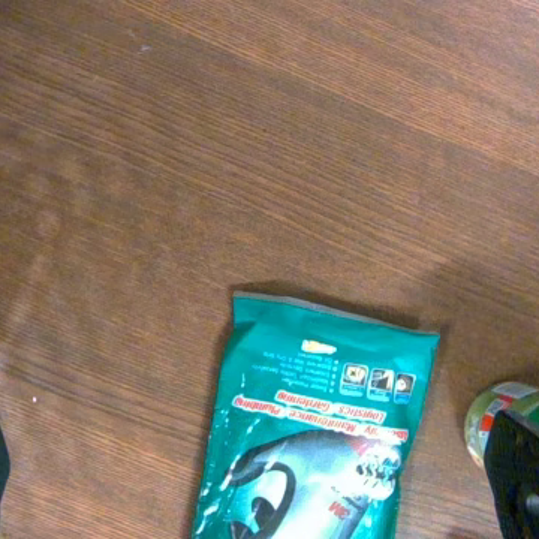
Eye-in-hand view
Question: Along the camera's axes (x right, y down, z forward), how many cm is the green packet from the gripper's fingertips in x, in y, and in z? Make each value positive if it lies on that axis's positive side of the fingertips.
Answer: (5.0, 3.0, 21.9)

